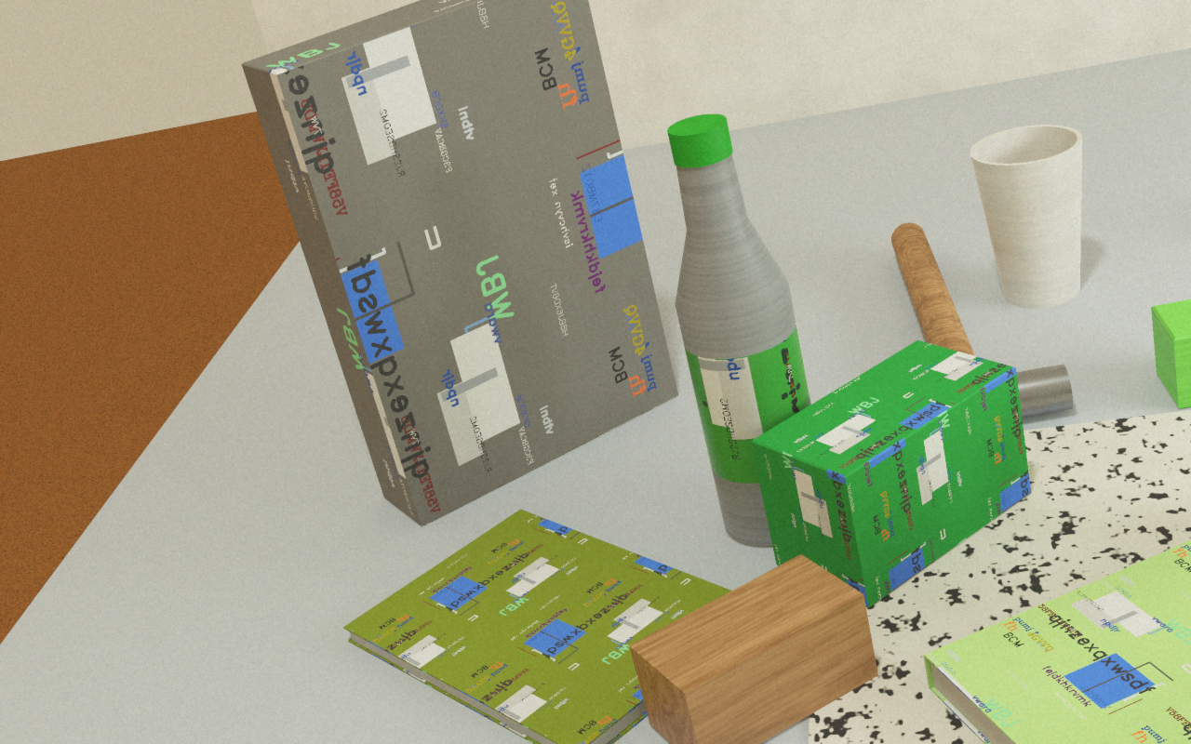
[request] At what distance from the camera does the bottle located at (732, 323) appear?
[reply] It's 79.3 centimeters away.
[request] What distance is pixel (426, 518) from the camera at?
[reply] The camera is 95.9 centimeters from pixel (426, 518).
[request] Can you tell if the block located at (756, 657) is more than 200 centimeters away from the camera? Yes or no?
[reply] no
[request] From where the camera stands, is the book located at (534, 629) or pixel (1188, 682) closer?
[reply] The nearer one is pixel (1188, 682).
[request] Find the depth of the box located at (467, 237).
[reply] The depth is 92.3 centimeters.
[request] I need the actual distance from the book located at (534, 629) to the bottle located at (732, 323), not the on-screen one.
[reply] 18.9 centimeters
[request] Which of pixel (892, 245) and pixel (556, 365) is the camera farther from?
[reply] Pixel (892, 245) is further away.
